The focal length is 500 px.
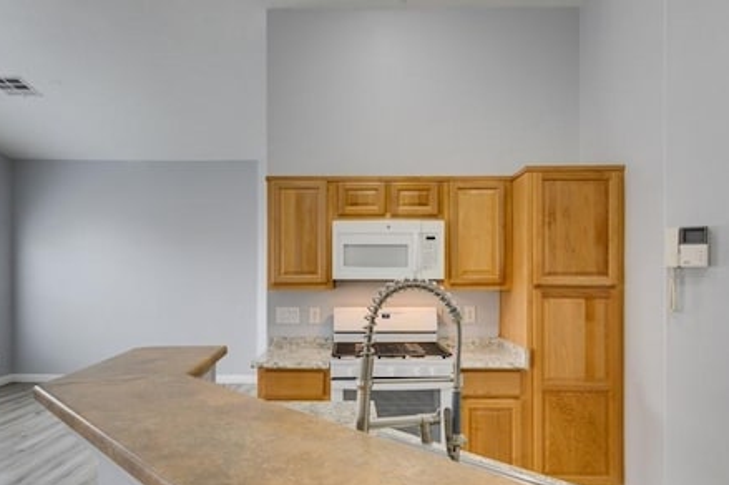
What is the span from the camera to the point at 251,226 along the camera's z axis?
20.7 ft

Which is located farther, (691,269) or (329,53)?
(329,53)

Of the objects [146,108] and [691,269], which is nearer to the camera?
[691,269]

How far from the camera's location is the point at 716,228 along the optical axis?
2.48 meters

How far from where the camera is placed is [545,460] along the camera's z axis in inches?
114

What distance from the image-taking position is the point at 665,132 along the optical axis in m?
2.62

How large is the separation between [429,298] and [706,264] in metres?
1.79

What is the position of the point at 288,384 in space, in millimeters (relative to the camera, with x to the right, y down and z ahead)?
(-483, 895, 3075)

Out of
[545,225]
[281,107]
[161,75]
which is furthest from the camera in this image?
[161,75]

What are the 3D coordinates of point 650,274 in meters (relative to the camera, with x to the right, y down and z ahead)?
(1.54, 0.18, 2.71)

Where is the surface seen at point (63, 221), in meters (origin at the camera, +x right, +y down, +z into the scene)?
(-3.88, -0.26, 6.31)

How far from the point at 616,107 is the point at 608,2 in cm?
73

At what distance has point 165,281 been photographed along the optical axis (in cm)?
628

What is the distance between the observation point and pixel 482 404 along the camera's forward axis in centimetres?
299

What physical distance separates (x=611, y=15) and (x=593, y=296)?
1800 millimetres

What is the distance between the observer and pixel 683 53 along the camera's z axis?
8.55 feet

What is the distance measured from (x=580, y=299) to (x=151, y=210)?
207 inches

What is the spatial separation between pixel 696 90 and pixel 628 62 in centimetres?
56

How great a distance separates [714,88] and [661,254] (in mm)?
849

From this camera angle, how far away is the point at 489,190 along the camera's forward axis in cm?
345

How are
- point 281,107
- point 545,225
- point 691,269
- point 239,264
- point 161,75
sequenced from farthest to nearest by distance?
point 239,264 > point 161,75 > point 281,107 > point 545,225 > point 691,269

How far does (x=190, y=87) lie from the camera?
4796 millimetres

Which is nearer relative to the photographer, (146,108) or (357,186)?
(357,186)
